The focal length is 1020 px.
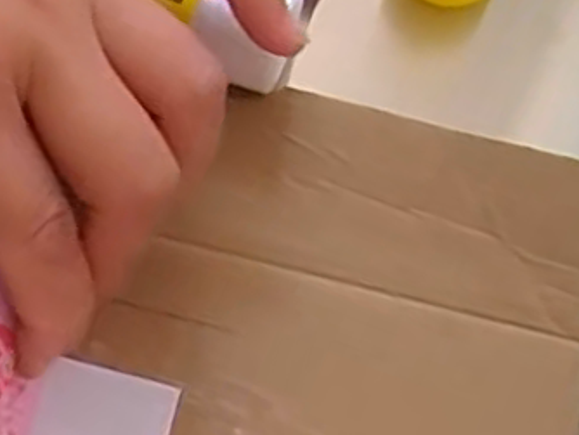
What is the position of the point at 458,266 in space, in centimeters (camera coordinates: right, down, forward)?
(4.0, 1.1, 25.2)

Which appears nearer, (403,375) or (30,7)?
(30,7)

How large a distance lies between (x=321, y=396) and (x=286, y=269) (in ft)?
0.10

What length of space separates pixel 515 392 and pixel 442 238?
0.04 meters

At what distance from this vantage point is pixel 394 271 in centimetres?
25.1

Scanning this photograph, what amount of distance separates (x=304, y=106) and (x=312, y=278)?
4.3cm

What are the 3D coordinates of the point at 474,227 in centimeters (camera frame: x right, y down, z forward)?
(4.5, 0.2, 25.3)

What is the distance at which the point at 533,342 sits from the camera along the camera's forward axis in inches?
9.80

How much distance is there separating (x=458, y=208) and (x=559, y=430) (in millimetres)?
55

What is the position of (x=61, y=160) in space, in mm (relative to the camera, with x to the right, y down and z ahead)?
(-45, -11, 201)

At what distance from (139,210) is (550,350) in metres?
0.11

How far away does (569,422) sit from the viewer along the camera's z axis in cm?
24.6

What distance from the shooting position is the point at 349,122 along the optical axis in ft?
0.84

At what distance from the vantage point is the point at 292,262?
0.25 meters

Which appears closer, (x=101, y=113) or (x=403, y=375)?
(x=101, y=113)

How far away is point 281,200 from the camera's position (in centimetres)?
25.3

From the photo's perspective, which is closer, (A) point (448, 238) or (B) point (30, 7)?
(B) point (30, 7)

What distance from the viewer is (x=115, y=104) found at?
201 mm

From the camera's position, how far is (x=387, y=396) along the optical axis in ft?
0.80

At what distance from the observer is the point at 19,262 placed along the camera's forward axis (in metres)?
0.20

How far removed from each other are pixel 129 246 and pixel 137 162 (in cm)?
2.1
